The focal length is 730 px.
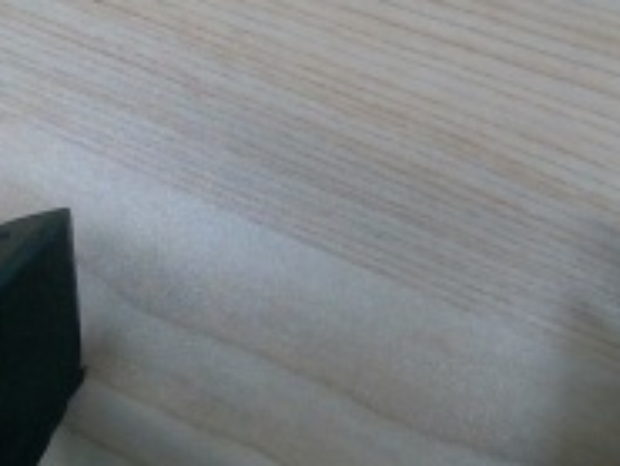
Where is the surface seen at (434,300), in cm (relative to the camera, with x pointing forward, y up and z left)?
(10.7, -1.0, -1.8)

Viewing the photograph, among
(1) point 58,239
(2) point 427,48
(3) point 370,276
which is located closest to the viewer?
(1) point 58,239

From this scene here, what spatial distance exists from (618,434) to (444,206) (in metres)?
0.040

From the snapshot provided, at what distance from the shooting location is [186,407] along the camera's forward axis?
0.099m

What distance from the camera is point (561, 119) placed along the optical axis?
0.123 meters

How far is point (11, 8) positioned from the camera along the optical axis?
5.14 inches

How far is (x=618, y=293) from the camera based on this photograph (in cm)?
10.8

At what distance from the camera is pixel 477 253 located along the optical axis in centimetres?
11.1

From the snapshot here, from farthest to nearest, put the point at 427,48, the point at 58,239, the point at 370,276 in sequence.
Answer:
the point at 427,48
the point at 370,276
the point at 58,239

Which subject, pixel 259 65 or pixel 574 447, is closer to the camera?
pixel 574 447

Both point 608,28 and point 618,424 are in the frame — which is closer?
point 618,424

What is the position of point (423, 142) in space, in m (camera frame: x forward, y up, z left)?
(0.120, 0.015, -0.018)

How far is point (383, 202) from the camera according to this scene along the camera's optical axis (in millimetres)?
114

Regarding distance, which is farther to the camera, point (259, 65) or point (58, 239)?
point (259, 65)

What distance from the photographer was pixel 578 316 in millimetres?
106

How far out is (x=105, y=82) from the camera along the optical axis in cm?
12.3

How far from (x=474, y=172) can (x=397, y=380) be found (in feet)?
0.120

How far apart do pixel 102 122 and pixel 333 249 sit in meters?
0.044

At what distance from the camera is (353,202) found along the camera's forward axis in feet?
0.374

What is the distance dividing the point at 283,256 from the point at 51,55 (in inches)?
2.22

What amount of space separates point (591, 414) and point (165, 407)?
0.058 metres

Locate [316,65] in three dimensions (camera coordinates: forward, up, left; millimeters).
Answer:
(126, 29, -1)
